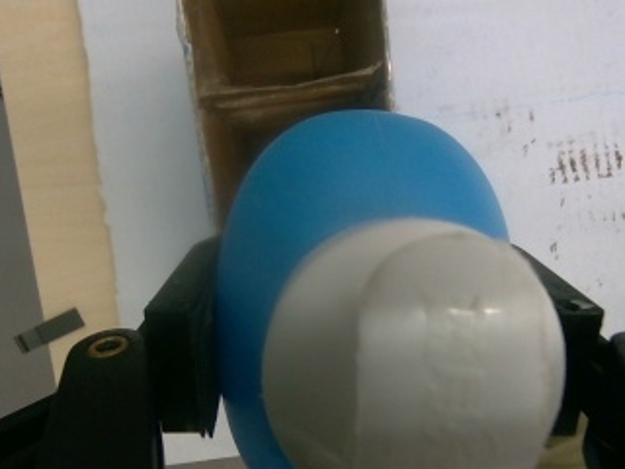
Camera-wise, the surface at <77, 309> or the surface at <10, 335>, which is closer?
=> Of the two, the surface at <77, 309> and the surface at <10, 335>, the one nearest the camera is the surface at <77, 309>.
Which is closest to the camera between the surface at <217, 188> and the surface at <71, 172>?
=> The surface at <217, 188> and the surface at <71, 172> differ in depth, and the closer of them is the surface at <217, 188>.
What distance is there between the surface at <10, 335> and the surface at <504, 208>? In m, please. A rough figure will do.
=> Between the surface at <10, 335> and the surface at <504, 208>, the distance is 1.19 m.
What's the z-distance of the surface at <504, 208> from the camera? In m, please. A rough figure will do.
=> The z-distance from the camera to the surface at <504, 208> is 0.40 m.
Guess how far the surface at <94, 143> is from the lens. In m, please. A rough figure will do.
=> The surface at <94, 143> is at a depth of 0.40 m.
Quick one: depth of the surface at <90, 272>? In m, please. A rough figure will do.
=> Looking through the camera, the surface at <90, 272> is about 0.41 m away.
